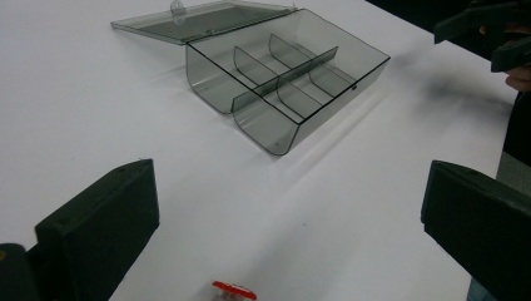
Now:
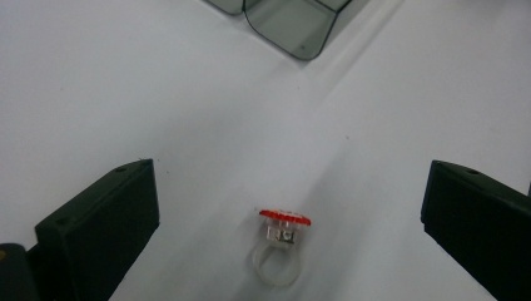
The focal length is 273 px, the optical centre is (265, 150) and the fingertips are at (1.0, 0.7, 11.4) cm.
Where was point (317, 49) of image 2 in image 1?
[286, 148]
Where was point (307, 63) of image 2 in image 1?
[279, 157]
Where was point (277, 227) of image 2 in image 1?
[226, 298]
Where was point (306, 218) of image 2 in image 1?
[253, 294]
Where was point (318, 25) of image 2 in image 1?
[287, 131]
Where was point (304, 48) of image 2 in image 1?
[279, 145]
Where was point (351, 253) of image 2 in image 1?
out of view
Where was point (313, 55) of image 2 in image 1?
[284, 152]
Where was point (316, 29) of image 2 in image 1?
[285, 133]
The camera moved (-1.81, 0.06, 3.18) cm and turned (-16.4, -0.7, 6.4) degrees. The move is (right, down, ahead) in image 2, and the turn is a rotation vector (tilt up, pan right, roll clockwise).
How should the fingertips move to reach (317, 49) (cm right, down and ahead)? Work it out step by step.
In image 1: (286, 148)
Lens distortion: small
With the camera's turn undone = (286, 148) rotated by (16.4, 0.7, -6.4) degrees = (286, 65)
Parallax in x = 286 - 317 = -31 px
Pixels from centre = 286 - 265 = 21 px
Depth = (focal length * move right - pixels from centre * move ahead) / parallax = (273 * (-1.81) - 21 * 3.18) / (-31) = (-494.13 - 66.78) / (-31) = -560.91 / (-31) = 18.1 cm
Right of the camera = (x - centre x) * depth / focal length = (317 - 265) * 18.1 / 273 = 3.4 cm
Down from the camera = (y - centre y) * depth / focal length = (49 - 150) * 18.1 / 273 = -6.7 cm
From the fingertips = (right, down, depth) - fingertips = (3.4, -6.7, 18.1) - (1.0, 0.7, 11.4) = (2.4, -7.4, 6.7) cm
Would closing now pinch that exact spot? no
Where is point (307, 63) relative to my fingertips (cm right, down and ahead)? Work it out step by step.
In image 1: (279, 157)
Lens distortion: small
With the camera's turn undone = (279, 157) rotated by (16.4, 0.7, -6.4) degrees = (279, 75)
Parallax in x = 279 - 307 = -28 px
Pixels from centre = 279 - 265 = 14 px
Depth = (focal length * move right - pixels from centre * move ahead) / parallax = (273 * (-1.81) - 14 * 3.18) / (-28) = (-494.13 - 44.52) / (-28) = -538.65 / (-28) = 19.2 cm
Right of the camera = (x - centre x) * depth / focal length = (307 - 265) * 19.2 / 273 = 3.0 cm
Down from the camera = (y - centre y) * depth / focal length = (63 - 150) * 19.2 / 273 = -6.1 cm
From the fingertips = (right, down, depth) - fingertips = (3.0, -6.1, 19.2) - (1.0, 0.7, 11.4) = (2.0, -6.8, 7.8) cm
Would closing now pinch that exact spot? no
